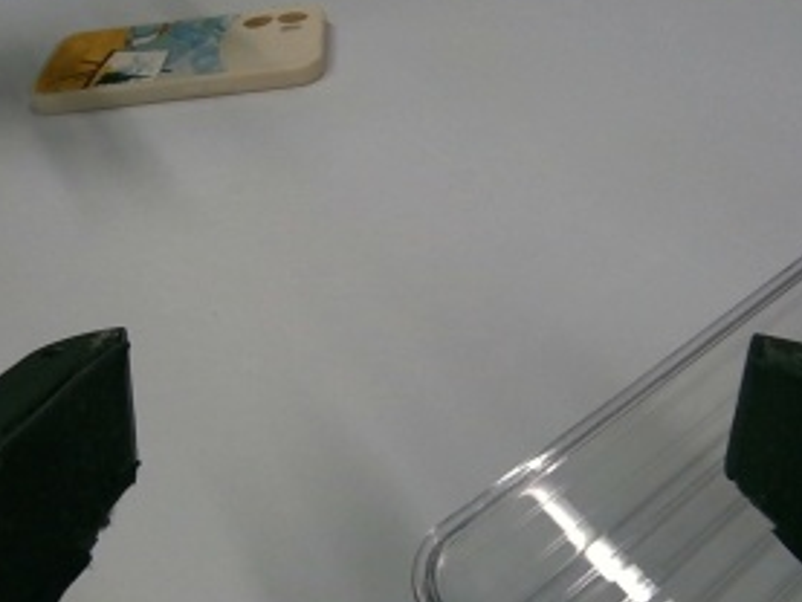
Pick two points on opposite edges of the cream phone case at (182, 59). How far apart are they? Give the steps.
Actual span ≈ 16.9 cm
Endpoints: (38, 76), (322, 43)
Span in the image = √((322 - 38)² + (76 - 43)²) = 286 px
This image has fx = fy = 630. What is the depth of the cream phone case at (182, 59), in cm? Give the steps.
Depth = focal length · actual span / span in the image = 630 · 16.9 / 286 = 37.2 cm
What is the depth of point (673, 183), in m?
0.252
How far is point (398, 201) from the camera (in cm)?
26.8
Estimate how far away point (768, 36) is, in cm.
31.3
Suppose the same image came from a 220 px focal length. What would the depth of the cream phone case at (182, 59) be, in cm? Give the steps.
Depth = focal length · actual span / span in the image = 220 · 16.9 / 286 = 13.0 cm
